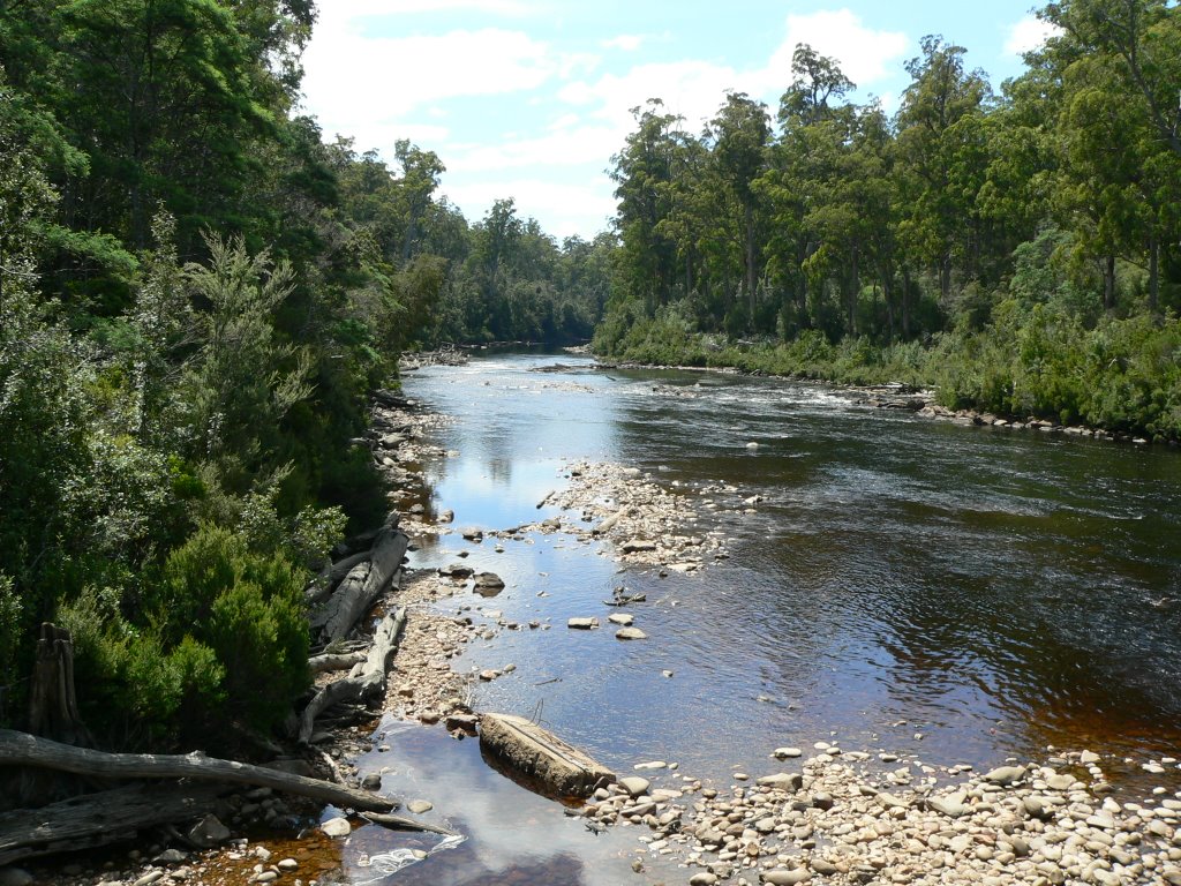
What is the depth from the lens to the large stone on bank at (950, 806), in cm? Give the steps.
Edges: (928, 808), (967, 803)
Real span parallel to the image plane ≈ 37.4 cm
Span in the image = √((967 - 928)² + (808 - 803)²) = 39 px
Focal length ≈ 900 px
Depth = focal length · real span / span in the image = 900 · 37.4 / 39 = 863.1 cm
